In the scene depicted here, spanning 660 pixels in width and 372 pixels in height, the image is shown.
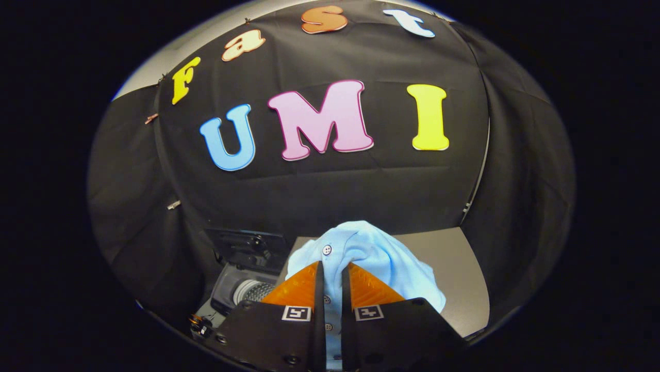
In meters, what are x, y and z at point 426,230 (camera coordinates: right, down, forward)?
(0.480, 0.223, 0.778)

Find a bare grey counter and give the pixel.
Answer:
[454,268]

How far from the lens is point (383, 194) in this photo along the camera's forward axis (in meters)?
0.686

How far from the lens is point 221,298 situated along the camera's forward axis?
0.416m

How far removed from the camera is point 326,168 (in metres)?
0.652

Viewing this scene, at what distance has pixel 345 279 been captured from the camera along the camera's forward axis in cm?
11.0

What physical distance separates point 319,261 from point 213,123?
824 millimetres

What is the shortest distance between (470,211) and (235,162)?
3.960 ft

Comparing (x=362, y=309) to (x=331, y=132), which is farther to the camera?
(x=331, y=132)

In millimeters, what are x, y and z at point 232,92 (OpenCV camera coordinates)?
(-435, -489, 491)

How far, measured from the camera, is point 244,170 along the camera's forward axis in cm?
68.7

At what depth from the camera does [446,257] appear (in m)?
0.240

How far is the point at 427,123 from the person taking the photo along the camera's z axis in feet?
1.664

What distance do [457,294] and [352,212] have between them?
1.980 feet

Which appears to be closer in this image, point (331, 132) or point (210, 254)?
point (331, 132)

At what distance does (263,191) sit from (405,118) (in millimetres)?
694

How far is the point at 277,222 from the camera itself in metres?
0.829

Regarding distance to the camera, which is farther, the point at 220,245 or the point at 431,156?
the point at 431,156
